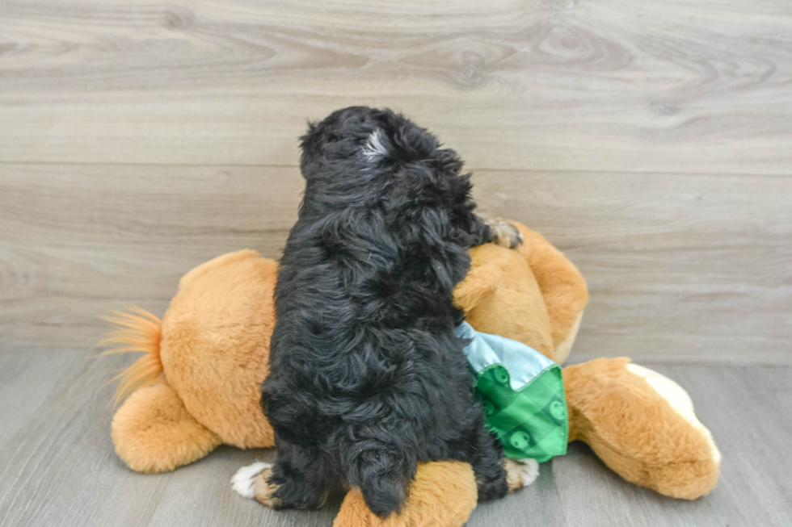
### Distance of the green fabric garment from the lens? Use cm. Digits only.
56.8

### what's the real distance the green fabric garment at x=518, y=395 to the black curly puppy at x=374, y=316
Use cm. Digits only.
13.6

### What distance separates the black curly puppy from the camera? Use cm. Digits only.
50.8

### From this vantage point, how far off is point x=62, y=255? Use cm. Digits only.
76.1

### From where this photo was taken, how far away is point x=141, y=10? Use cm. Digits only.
67.4

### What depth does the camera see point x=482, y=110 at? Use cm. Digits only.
69.0

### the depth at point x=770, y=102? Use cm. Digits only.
68.2

